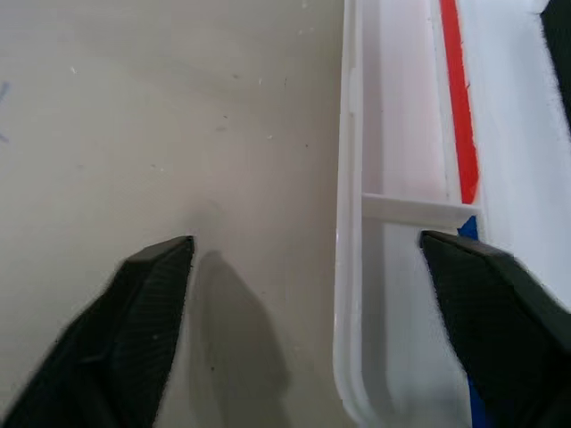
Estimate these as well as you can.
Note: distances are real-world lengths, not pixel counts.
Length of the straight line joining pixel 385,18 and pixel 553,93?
7.3 cm

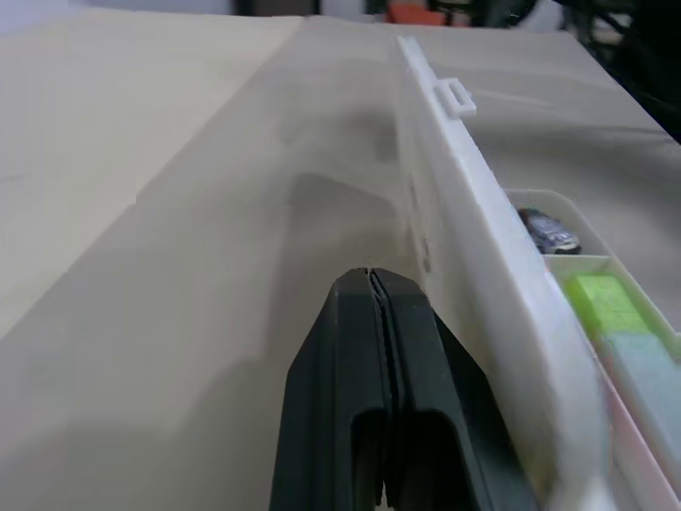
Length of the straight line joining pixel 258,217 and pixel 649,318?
19.1 cm

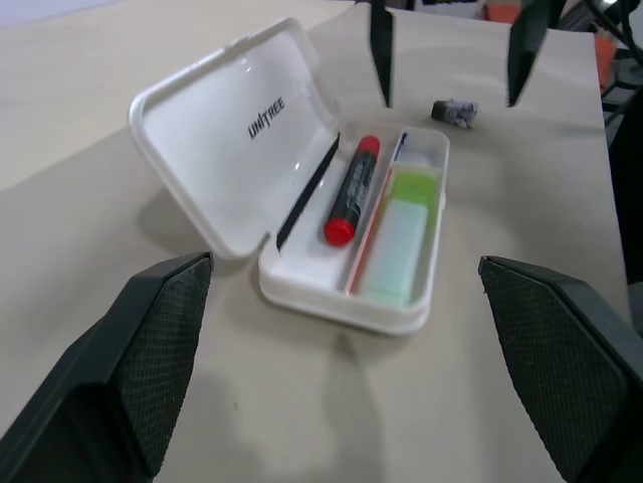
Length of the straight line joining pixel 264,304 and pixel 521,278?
14.2 cm

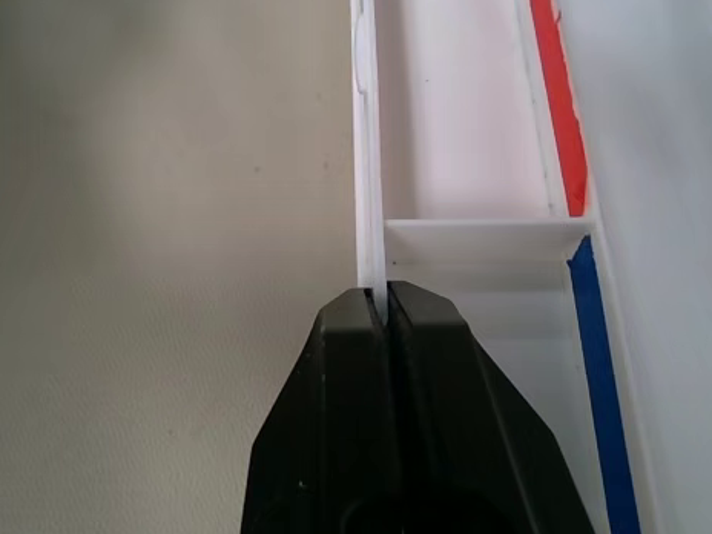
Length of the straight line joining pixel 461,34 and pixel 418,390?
9.4 cm

